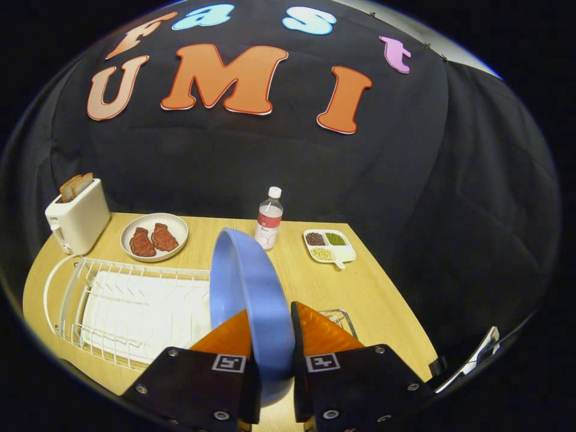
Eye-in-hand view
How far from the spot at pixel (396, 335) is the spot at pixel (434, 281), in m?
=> 0.560 meters.
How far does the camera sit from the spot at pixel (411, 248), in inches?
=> 31.5 inches.
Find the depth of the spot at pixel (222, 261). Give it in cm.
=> 23.2 centimeters.
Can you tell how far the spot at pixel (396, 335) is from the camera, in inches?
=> 12.4 inches.
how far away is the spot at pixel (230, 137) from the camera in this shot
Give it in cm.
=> 53.4 centimeters.
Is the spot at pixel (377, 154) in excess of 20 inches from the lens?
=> Yes.
